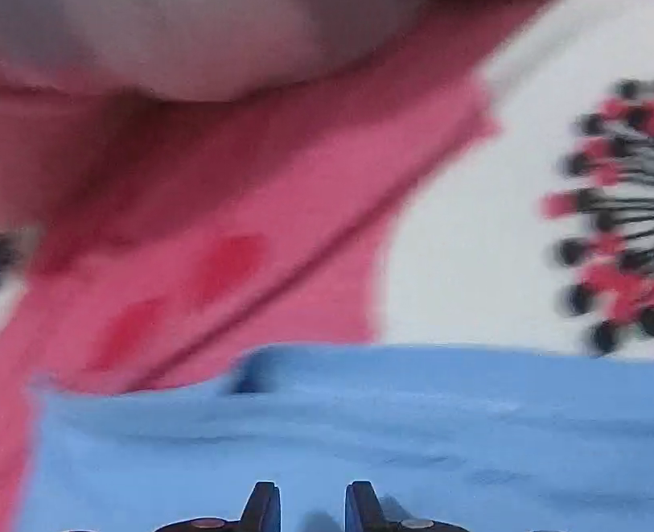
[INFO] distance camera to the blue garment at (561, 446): 14.0 centimetres.
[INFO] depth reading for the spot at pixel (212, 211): 30.6 centimetres.
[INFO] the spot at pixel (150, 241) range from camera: 32.8 centimetres.
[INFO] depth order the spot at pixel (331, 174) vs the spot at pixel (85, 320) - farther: The spot at pixel (85, 320).
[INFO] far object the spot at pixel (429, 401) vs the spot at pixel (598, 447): The spot at pixel (429, 401).
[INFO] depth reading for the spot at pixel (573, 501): 13.0 centimetres.
